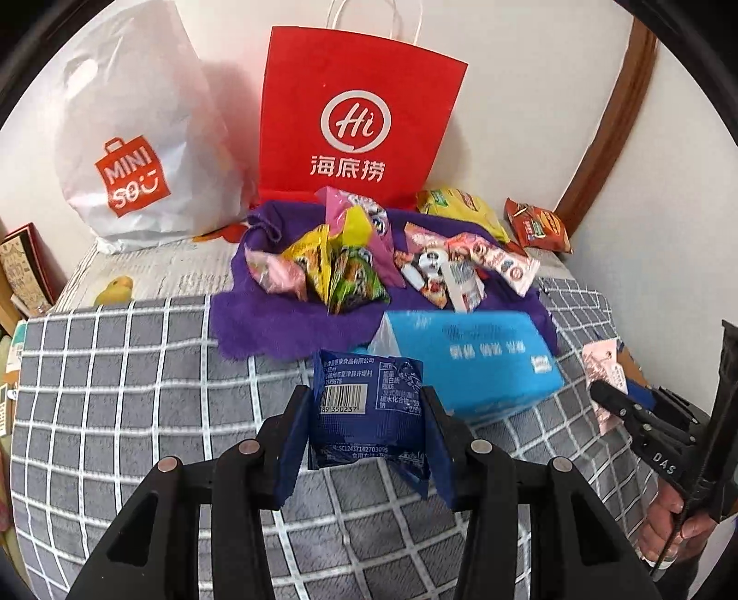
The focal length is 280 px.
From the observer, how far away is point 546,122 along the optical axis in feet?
1.24

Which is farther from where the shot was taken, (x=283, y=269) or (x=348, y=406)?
(x=283, y=269)

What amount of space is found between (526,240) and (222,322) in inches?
21.49

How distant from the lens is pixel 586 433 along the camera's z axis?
0.23 m

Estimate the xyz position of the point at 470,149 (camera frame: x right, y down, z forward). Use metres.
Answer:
(0.196, -0.316, 0.429)

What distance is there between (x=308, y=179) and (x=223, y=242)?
5.33 inches

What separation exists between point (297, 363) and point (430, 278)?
164 mm

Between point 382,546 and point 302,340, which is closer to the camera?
point 382,546

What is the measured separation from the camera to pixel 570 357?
301 millimetres

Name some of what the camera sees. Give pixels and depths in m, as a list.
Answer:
- checked blanket (139, 393): 0.173 m
- blue tissue pack (480, 365): 0.193 m
- dark blue snack packet (369, 411): 0.103 m

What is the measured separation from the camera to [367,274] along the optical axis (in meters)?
0.25

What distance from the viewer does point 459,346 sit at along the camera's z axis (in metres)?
0.20

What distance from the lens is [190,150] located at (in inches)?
8.67

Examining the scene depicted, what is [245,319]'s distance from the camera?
0.20m

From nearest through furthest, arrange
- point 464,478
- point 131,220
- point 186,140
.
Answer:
point 464,478
point 186,140
point 131,220

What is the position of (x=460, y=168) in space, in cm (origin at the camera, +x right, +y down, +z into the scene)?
(18.1, -28.6, 45.9)

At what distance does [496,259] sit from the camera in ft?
0.89

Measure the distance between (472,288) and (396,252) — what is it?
0.304 feet
